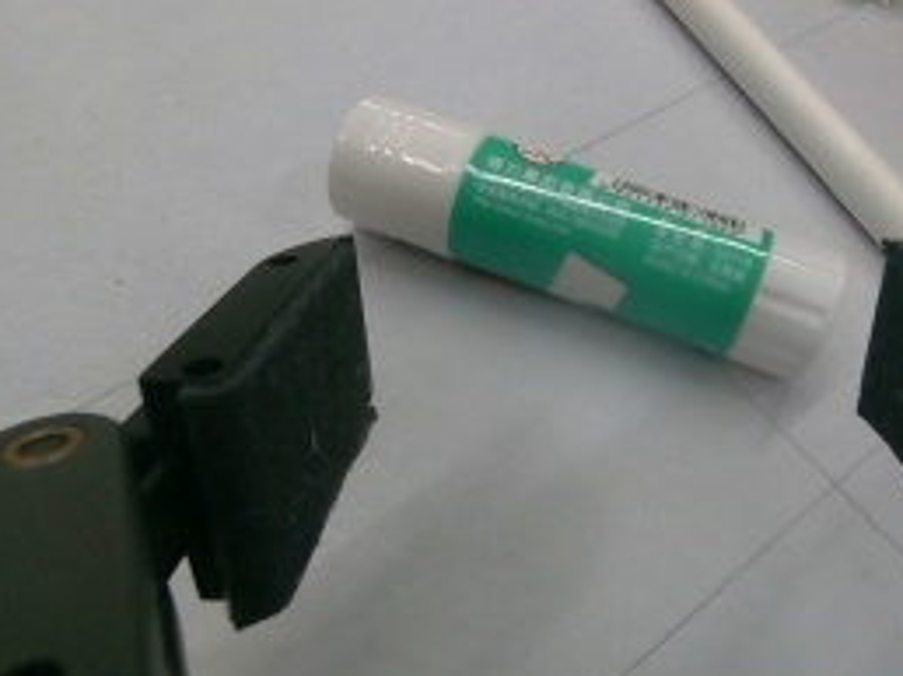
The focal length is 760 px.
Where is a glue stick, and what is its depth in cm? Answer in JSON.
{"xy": [488, 201], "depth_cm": 13.9}
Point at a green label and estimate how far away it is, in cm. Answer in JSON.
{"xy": [596, 239], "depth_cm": 13.6}
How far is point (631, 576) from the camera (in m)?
0.127
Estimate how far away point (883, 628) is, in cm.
12.7
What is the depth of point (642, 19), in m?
0.206
